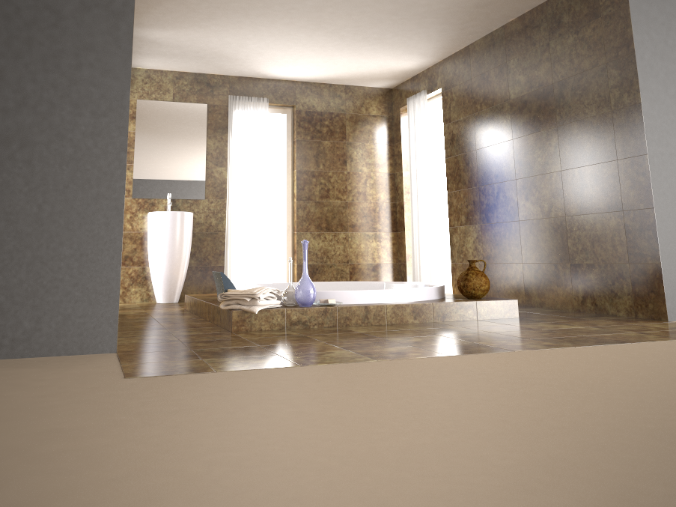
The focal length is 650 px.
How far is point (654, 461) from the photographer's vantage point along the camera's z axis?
1466 millimetres

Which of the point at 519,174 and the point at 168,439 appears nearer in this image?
the point at 168,439

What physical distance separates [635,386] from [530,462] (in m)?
0.98

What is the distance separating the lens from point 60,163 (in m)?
3.04

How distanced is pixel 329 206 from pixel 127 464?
6.23 m

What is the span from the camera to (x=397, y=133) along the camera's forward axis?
781 centimetres

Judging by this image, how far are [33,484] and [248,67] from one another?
20.0 ft

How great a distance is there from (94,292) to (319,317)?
4.86 ft

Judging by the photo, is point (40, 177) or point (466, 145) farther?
point (466, 145)

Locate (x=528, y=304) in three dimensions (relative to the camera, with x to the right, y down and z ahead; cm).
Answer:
(159, 40, 565)

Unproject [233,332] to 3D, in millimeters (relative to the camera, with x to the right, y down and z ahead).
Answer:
(-614, 447, 3967)

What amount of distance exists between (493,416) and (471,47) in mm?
5075

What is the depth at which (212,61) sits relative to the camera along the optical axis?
6.65 metres

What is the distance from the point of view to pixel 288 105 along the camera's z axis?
7460 millimetres

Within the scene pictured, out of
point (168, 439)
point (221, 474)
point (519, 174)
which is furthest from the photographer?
point (519, 174)

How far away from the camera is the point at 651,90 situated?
173 inches

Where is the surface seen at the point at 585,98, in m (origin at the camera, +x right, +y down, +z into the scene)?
(1.88, -1.16, 4.83)

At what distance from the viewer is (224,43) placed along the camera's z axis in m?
6.07

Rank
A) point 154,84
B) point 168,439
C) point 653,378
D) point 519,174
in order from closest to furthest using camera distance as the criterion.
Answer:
point 168,439 < point 653,378 < point 519,174 < point 154,84

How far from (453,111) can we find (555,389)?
15.7 feet

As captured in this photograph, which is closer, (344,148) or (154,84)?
(154,84)

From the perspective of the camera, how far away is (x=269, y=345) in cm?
334

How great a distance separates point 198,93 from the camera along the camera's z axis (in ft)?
23.2
